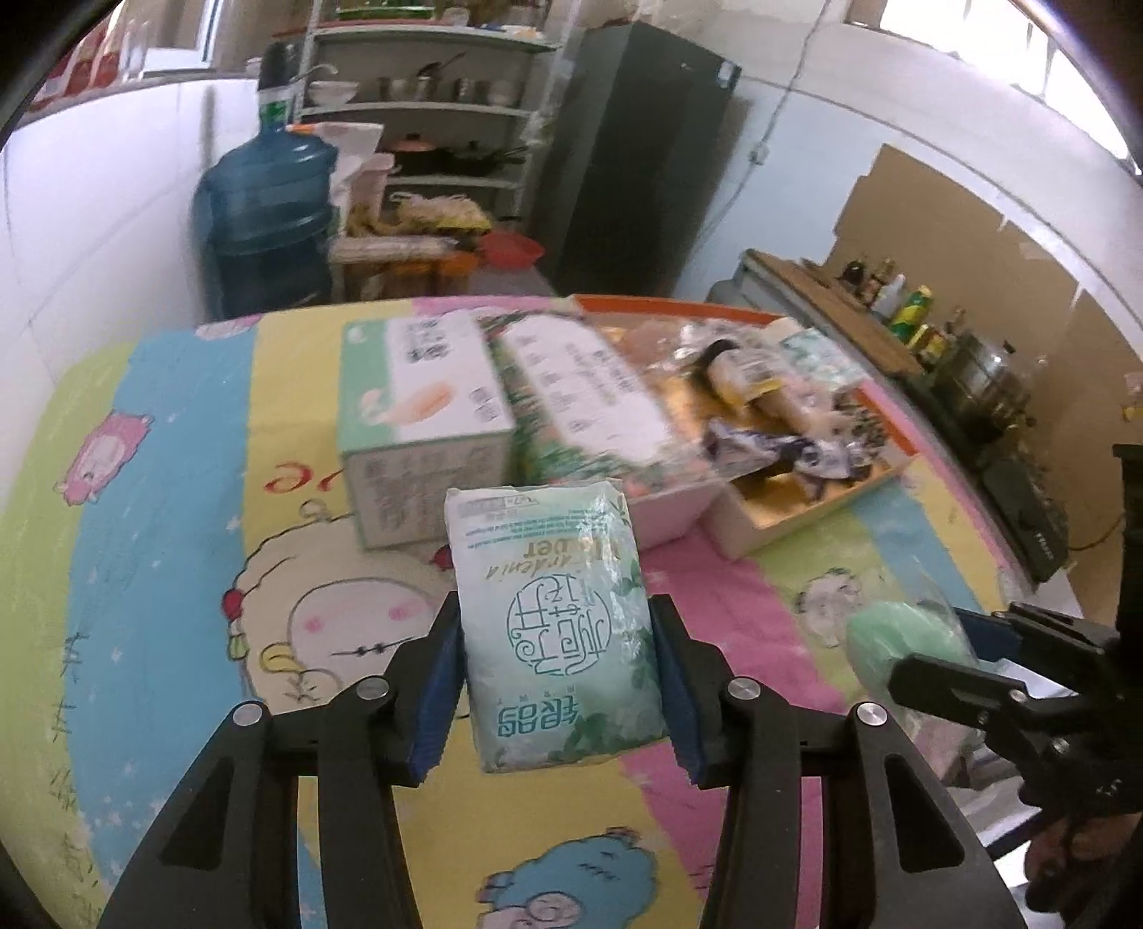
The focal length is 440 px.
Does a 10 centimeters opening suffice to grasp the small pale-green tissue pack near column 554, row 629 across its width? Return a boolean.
true

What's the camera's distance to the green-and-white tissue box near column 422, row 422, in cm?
approx. 15.3 centimeters

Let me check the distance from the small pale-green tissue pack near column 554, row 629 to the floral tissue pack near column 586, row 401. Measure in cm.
approx. 11.9 centimeters

